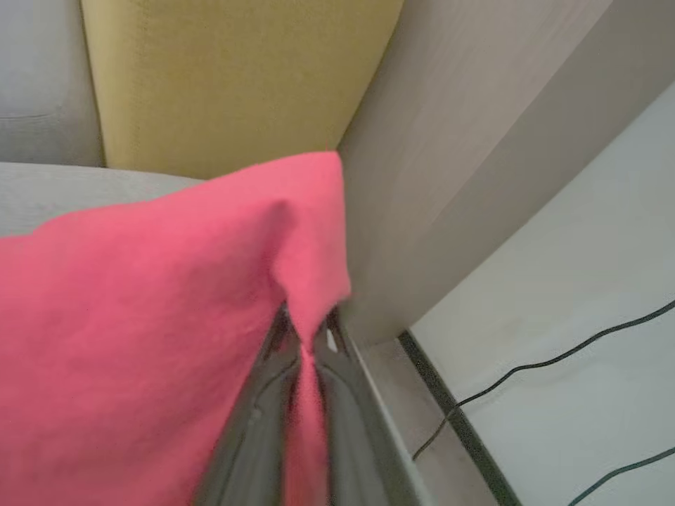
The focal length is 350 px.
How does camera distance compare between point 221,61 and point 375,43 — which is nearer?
point 221,61

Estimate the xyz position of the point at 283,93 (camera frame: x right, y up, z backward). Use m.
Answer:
(-0.063, 0.183, -0.410)

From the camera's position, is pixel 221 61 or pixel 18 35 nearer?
pixel 221 61

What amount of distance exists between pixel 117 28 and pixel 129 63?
3.4 centimetres

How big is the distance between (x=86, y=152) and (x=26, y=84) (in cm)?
10.6

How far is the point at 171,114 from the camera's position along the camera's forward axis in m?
0.372

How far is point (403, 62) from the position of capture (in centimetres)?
45.3

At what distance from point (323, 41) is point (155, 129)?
209 mm

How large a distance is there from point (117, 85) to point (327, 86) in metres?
0.239

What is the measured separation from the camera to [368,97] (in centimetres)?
49.8

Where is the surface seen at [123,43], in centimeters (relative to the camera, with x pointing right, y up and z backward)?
(-21.7, 21.4, -34.5)

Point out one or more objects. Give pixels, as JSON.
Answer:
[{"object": "beige panel", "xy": [451, 140]}, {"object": "red folded garment", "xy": [99, 317]}]

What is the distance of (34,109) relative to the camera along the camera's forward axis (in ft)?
1.245

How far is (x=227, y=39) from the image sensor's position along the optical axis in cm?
34.0

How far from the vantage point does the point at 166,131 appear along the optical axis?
38.4cm

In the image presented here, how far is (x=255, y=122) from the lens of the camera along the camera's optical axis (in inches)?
16.26

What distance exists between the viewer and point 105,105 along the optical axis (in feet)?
1.363
